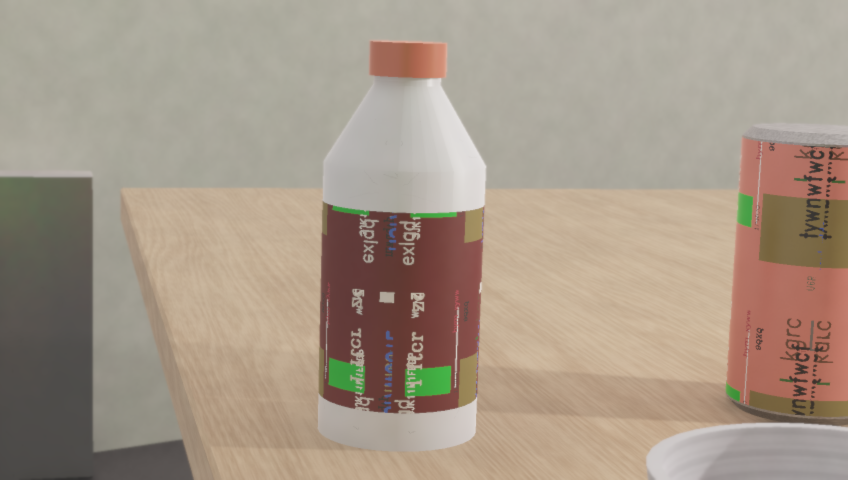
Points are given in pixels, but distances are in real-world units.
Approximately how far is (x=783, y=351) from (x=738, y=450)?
0.306 meters

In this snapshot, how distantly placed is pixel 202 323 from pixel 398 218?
258 mm

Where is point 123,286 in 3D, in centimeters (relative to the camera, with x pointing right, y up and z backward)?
(-63.8, -9.9, -313.8)

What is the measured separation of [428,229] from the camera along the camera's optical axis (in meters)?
0.551

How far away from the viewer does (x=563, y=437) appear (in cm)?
58.9

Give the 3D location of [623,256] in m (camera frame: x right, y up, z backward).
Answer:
(0.141, -0.012, -1.042)

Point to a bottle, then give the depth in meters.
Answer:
[401, 263], 0.551 meters

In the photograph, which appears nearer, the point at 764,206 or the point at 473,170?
the point at 473,170

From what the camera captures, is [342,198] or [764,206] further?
[764,206]

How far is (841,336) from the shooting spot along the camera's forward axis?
23.96 inches

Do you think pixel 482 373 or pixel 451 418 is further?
pixel 482 373

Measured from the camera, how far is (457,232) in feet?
1.829

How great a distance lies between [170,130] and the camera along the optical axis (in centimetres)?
314.8

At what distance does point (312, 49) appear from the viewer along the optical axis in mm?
3316

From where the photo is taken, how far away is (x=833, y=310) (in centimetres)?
60.6

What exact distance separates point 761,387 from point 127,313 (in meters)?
2.648

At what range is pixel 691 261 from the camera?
3.378 ft

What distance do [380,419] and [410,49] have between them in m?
0.140
